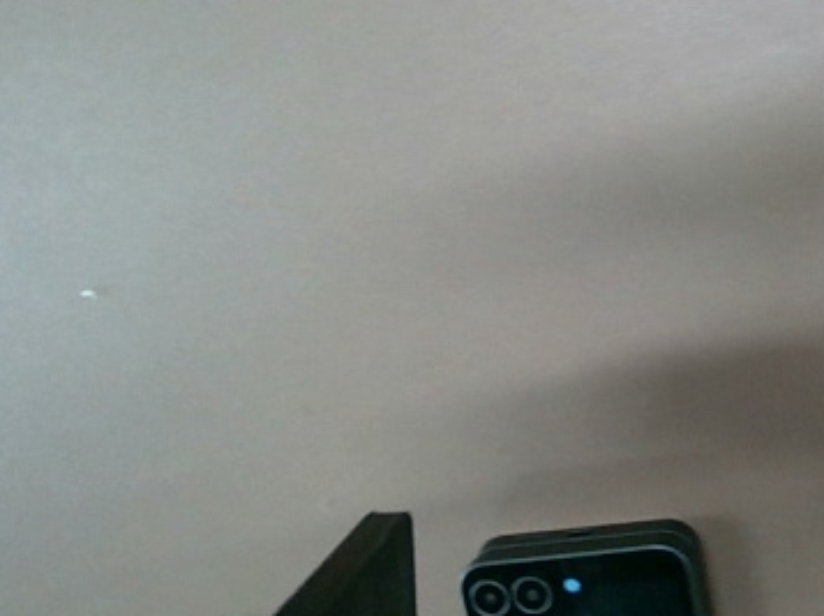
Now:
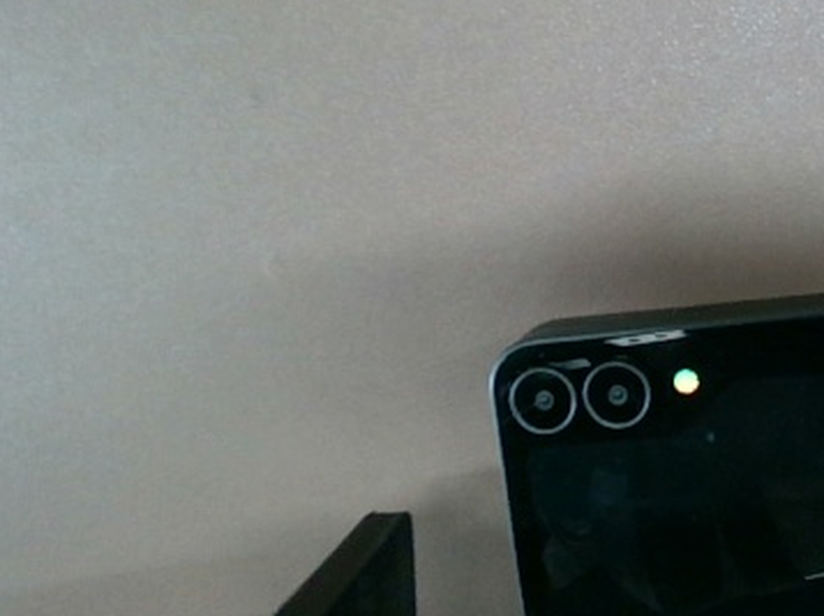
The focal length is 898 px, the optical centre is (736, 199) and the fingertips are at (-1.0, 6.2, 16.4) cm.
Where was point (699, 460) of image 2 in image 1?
out of view
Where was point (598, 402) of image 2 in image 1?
[522, 599]
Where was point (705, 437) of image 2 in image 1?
out of view
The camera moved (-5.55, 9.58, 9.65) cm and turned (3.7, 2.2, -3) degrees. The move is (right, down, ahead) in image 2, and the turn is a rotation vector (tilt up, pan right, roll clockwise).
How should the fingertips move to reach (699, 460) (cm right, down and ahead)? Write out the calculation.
Match in image 1: out of view, so can't triangulate
Depth by eye ≈ 15.6 cm
Right of the camera = (x - centre x) · depth / focal length = (699 - 736) · 15.6 / 898 = -0.6 cm
Down from the camera = (y - centre y) · depth / focal length = (460 - 199) · 15.6 / 898 = 4.5 cm
From the fingertips = (right, down, depth) - fingertips = (-0.6, 4.5, 15.6) - (-1.0, 6.2, 16.4) = (0.4, -1.7, -0.8) cm
Between the fingers? maybe
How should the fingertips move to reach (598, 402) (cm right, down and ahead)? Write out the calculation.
Match in image 1: (522, 599)
Lens distortion: small
Without the rotation = (522, 599) rotated by (-3.7, -2.2, 3) degrees = (455, 662)
Disparity in y = 662 - 402 = 260 px
Pixels from centre = 662 - 199 = 463 px
Depth = (focal length · move down - pixels from centre · move ahead) / disparity = (898 · 9.58 - 463 · 9.65) / 260 = (8602.84 - 4467.95) / 260 = 4134.89 / 260 = 15.9 cm
Right of the camera = (x - centre x) · depth / focal length = (598 - 736) · 15.9 / 898 = -2.4 cm
Down from the camera = (y - centre y) · depth / focal length = (402 - 199) · 15.9 / 898 = 3.6 cm
From the fingertips = (right, down, depth) - fingertips = (-2.4, 3.6, 15.9) - (-1.0, 6.2, 16.4) = (-1.4, -2.6, -0.5) cm
Between the fingers? no
